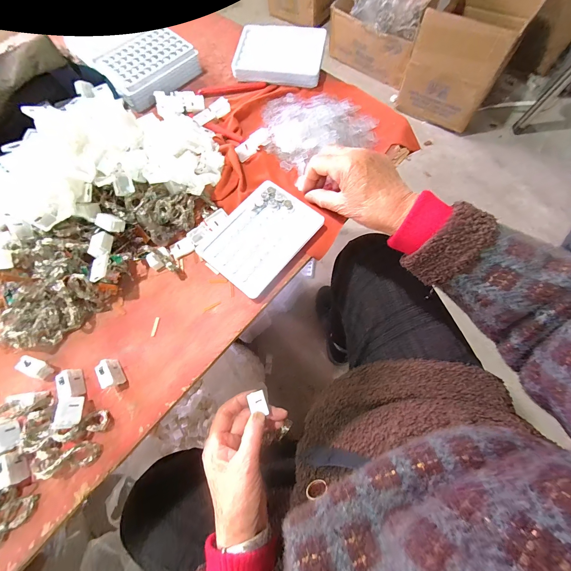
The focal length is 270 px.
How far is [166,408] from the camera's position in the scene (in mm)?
276

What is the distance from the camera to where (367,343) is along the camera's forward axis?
0.400 metres

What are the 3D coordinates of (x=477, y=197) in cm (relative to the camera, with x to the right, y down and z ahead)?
(64.0, -29.3, 89.0)

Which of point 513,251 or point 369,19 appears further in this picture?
point 369,19

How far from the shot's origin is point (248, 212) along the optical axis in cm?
33.3

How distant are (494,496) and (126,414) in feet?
0.997

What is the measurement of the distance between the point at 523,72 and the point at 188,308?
1613 mm

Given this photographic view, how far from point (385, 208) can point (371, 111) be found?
0.215m

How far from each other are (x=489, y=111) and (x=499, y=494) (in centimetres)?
132.6

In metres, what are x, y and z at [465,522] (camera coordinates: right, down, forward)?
(0.089, 0.117, 0.131)

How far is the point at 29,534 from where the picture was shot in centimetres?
24.7

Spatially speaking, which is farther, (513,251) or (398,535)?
(513,251)

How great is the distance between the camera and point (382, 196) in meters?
0.277

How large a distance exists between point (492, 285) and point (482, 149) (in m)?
1.068

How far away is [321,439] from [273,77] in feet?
1.737

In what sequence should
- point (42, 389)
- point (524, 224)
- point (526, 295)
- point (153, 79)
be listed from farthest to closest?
point (524, 224) → point (153, 79) → point (42, 389) → point (526, 295)

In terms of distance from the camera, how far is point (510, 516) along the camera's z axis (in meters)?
0.125

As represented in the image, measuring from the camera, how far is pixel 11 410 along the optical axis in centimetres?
26.1

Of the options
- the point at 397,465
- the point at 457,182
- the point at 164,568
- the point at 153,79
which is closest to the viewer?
the point at 397,465

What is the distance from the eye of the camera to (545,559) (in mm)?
112

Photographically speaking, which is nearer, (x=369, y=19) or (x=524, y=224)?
(x=524, y=224)

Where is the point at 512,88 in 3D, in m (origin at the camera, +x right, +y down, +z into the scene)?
(0.950, -0.824, 1.117)

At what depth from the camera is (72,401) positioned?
0.263 metres
